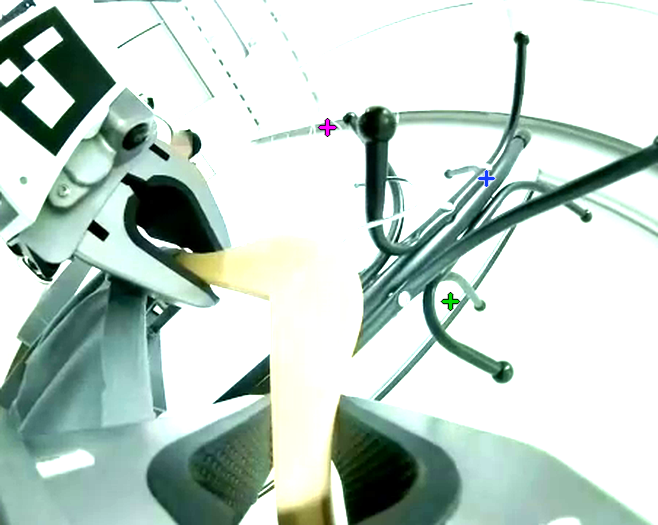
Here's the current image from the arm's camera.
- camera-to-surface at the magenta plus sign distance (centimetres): 228.5
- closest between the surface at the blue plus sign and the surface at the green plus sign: surface at the blue plus sign
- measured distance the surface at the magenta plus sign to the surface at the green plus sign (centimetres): 232.2
